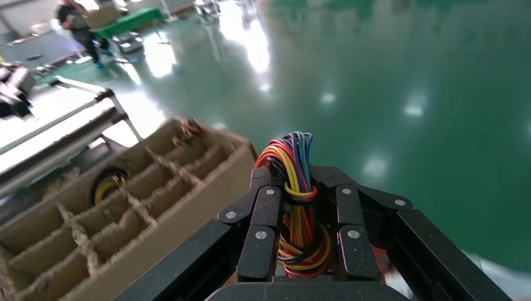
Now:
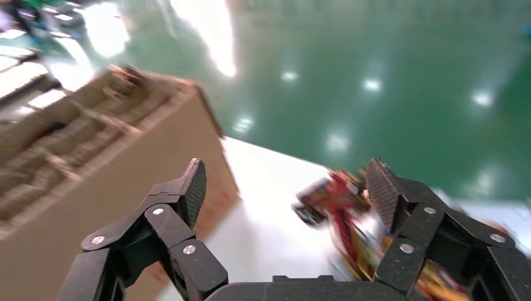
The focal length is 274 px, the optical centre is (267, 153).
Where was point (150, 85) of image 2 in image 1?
[208, 138]
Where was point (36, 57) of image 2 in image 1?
[109, 94]
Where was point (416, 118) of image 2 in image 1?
[459, 147]
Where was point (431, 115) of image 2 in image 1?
[476, 145]
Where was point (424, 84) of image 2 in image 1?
[469, 110]
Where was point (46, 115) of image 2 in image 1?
[125, 158]
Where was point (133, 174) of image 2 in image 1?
[194, 219]
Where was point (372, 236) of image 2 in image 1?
[401, 291]
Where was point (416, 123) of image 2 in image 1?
[459, 153]
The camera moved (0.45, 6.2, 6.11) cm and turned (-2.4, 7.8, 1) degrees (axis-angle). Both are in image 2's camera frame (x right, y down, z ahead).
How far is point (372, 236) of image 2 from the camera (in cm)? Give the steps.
In image 1: (401, 291)
Lens distortion: small
Without the rotation = (401, 291) rotated by (2.4, -7.8, -1) degrees = (357, 268)
Shift in y = 268 − 236 = 32 px
Pixels from centre = 268 − 153 = 115 px
Depth = (focal length × move down − pixels from centre × move ahead) ÷ shift = (274 × 6.2 − 115 × 6.11) ÷ 32 = (1698.8 − 702.65) ÷ 32 = 996.15 ÷ 32 = 31.1 cm
